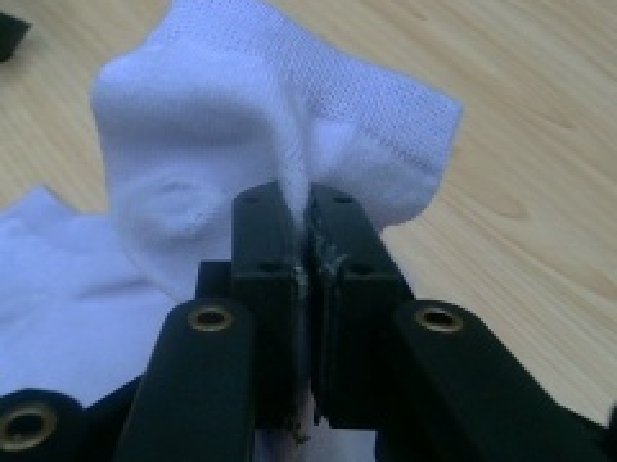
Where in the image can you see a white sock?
x=258, y=157

